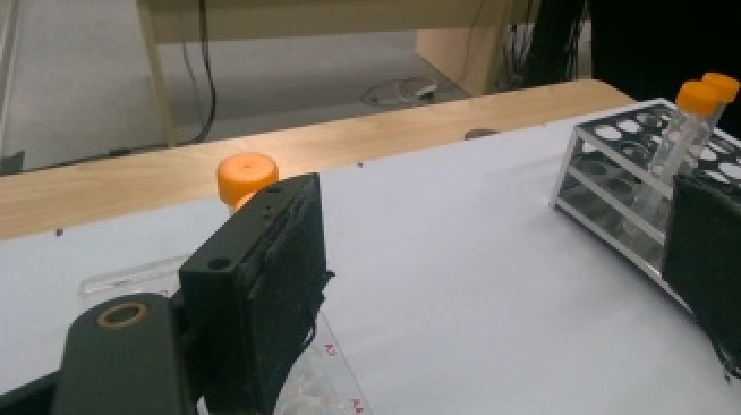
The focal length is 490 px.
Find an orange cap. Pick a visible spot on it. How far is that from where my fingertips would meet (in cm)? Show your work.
Where the fingertips would meet: pixel (487, 205), depth ≈ 11.2 cm
Orange cap: pixel (245, 168), depth ≈ 17.4 cm
Forward = object depth − fingertip depth = 17.4 − 11.2 = 6.2 cm
Right of the fingertips ≈ -8.0 cm
Down from the fingertips ≈ -1.2 cm
Distance = √(forward² + right² + down²) = √(6.2² + (-8.0)² + (-1.2)²) = 10.2 cm
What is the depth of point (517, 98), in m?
0.585
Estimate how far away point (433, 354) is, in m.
0.266
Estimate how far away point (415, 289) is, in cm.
30.1
